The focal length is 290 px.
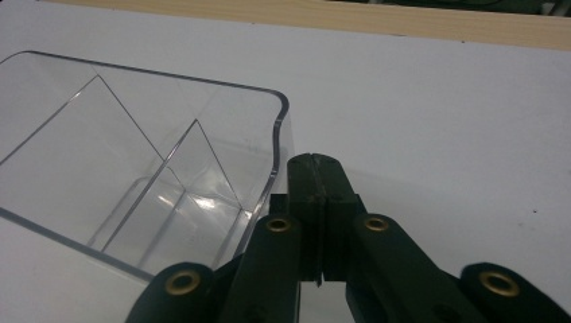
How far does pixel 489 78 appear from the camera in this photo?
22.4 centimetres

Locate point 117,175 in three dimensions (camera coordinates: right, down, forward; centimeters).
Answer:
(-11.9, 1.0, 20.8)

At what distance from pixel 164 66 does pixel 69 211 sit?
155mm

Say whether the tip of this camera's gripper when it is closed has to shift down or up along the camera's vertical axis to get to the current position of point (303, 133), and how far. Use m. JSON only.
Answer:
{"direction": "up", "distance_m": 0.026}

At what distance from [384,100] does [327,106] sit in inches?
1.70

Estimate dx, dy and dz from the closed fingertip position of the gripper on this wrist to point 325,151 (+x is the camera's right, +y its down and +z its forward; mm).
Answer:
(19, -13, 89)

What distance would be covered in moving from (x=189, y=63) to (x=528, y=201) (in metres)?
0.282

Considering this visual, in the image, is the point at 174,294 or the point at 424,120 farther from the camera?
the point at 424,120

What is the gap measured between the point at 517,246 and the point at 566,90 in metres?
0.137

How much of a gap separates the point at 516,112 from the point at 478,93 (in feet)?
0.090

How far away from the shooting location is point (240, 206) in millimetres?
183

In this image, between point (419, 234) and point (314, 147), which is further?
point (314, 147)

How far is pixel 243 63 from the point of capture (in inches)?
10.57

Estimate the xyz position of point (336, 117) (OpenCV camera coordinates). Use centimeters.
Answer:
(3.8, -3.2, 21.8)

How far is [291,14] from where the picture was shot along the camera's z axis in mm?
345

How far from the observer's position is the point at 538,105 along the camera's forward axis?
0.671ft

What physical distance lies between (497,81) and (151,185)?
26.6 cm

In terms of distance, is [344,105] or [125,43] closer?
[344,105]

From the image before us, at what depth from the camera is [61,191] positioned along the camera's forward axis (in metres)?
0.206

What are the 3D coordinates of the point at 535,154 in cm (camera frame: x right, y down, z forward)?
(15.8, -0.4, 18.3)

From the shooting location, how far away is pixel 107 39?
1.069 ft

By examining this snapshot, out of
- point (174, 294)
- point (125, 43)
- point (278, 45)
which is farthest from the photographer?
point (125, 43)

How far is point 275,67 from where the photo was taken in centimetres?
26.0

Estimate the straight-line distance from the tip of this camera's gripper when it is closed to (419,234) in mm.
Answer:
89

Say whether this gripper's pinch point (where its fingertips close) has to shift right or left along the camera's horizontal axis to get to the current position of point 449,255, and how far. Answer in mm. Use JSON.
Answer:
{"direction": "right", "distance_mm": 78}

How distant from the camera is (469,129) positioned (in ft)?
0.652

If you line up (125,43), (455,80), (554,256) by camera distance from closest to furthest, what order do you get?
1. (554,256)
2. (455,80)
3. (125,43)
